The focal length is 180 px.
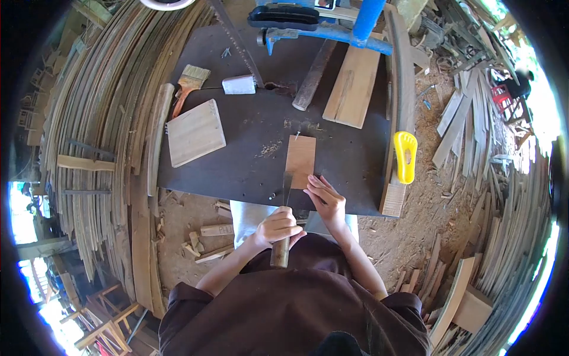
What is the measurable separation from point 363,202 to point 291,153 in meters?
0.229

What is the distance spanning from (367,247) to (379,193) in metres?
0.914

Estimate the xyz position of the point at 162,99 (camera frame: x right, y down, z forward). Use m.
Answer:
(-0.389, -0.251, 0.423)

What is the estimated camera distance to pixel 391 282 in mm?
1143

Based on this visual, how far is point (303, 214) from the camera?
2.629ft

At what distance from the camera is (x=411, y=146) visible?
351mm

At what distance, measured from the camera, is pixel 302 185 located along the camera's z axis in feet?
1.452

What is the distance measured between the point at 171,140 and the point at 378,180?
1.979 feet

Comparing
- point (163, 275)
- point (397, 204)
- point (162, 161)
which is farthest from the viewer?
point (163, 275)

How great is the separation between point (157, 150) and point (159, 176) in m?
0.090

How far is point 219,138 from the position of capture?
0.447 meters

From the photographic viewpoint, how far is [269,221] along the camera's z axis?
352mm

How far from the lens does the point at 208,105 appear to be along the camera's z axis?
1.388 feet

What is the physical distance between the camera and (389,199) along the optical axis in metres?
0.423

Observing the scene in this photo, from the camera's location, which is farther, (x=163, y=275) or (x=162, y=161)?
(x=163, y=275)

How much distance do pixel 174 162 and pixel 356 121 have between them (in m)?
0.507

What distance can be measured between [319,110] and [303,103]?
0.178ft

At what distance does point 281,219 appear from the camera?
0.349 m

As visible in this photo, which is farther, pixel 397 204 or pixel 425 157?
pixel 425 157

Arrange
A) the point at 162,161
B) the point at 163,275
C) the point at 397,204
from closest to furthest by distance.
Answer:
the point at 397,204
the point at 162,161
the point at 163,275

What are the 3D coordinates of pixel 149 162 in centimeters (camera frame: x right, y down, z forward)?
(-42.6, -5.6, 44.2)

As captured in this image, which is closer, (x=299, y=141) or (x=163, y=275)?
(x=299, y=141)

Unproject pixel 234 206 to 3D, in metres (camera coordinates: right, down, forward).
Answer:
(-0.149, 0.072, 0.493)
